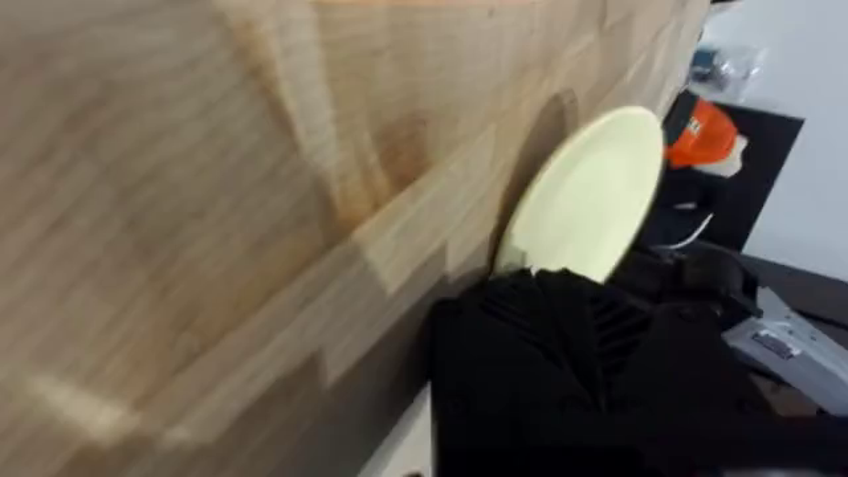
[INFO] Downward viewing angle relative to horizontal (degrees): 26
